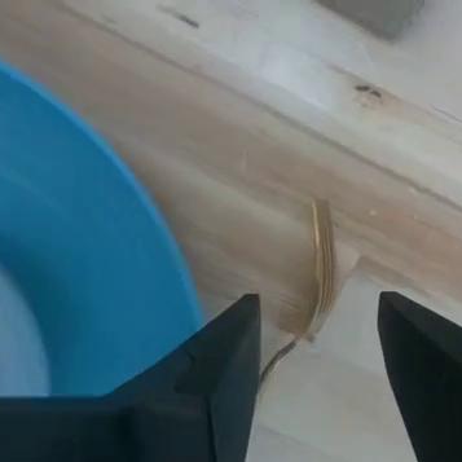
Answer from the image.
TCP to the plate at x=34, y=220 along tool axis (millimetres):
61
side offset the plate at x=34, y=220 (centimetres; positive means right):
-10.9
